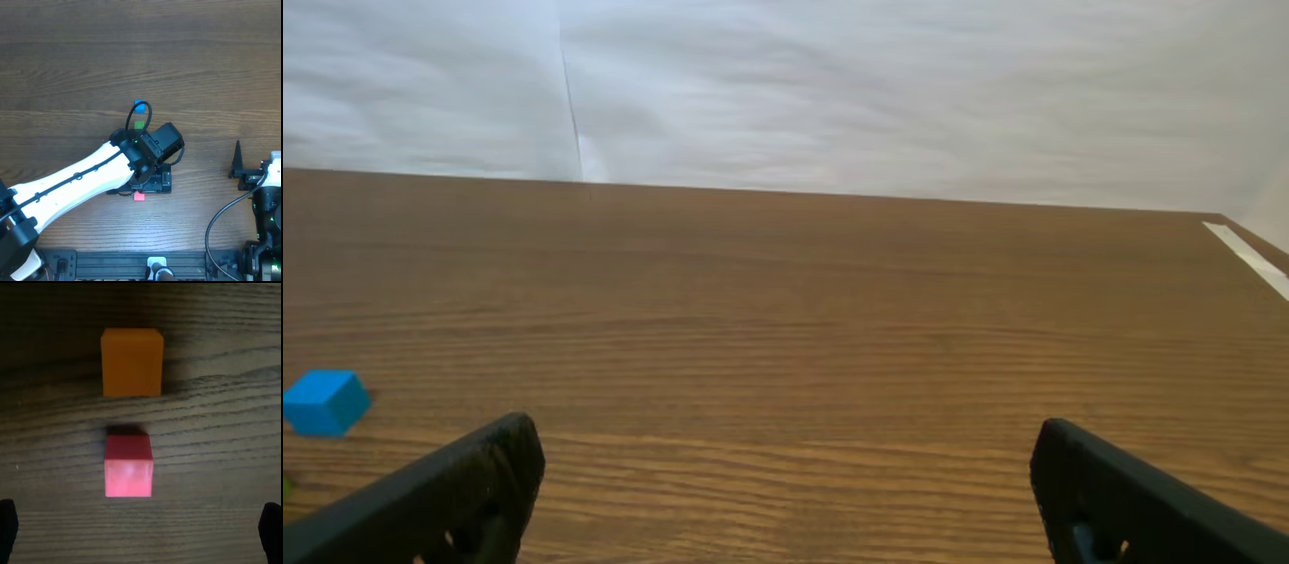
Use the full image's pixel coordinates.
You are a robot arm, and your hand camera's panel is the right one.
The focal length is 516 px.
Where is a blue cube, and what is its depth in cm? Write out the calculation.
Pixel: (323, 402)
Opposite edges: (328, 370), (328, 436)
Apparent size = 436 − 370 = 66 px
True size ≈ 3.8 cm
Distance from the camera = focal length × true size ÷ apparent size = 516 × 3.8 ÷ 66 = 29.7 cm
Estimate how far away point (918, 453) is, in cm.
31.2
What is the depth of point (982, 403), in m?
0.351
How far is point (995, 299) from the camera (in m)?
0.465
